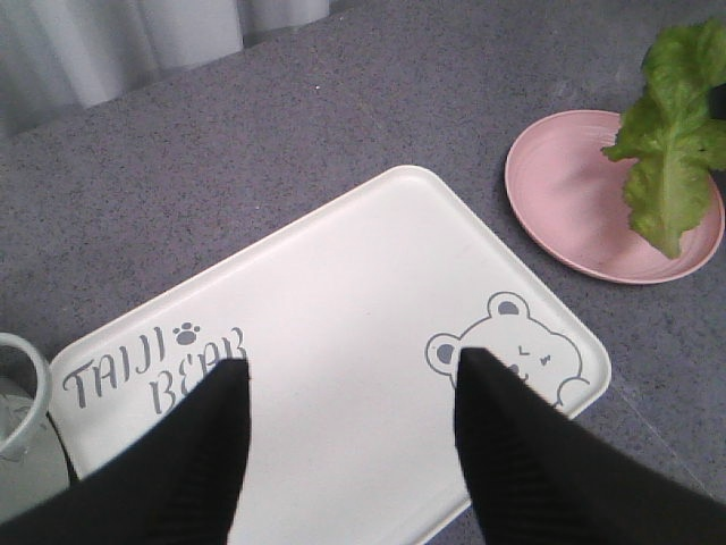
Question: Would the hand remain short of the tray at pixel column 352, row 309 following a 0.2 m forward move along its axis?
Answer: yes

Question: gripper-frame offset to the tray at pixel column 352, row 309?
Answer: 0.007 m to the right; 0.144 m down; 0.311 m forward.

